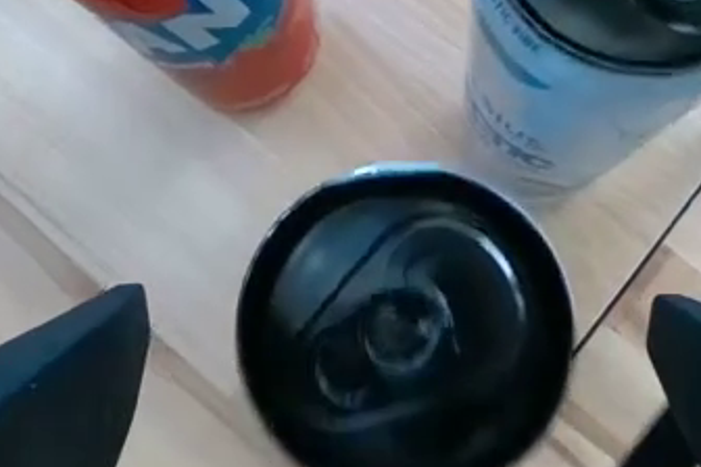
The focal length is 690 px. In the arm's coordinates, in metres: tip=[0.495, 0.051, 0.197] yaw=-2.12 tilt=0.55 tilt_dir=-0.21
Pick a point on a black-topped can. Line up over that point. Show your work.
Black-topped can: at (405, 320)
Spot straight below the gripper: (417, 320)
Gap right in the image ~ -0.003 m
Gap up in the image ~ 0.001 m
Image right, in the arm's axes = (cos(yaw), sin(yaw)) = (cos(-2.12), sin(-2.12)) = (-0.522, -0.853)
Image up, in the arm's axes = (-sin(yaw), cos(yaw)) = (0.853, -0.522)
Move = gap right * image right + gap up * image up = -0.003 * (-0.522, -0.853) + 0.001 * (0.853, -0.522) = (0.002, 0.002) m
Target = tip + move = (0.495, 0.051) + (0.002, 0.002) = (0.497, 0.053) m
Length of the move = sqrt(0.002**2 + 0.002**2) = 0.003 m
Lined up already (within 0.02 m)? 0.003 < 0.02, so yes
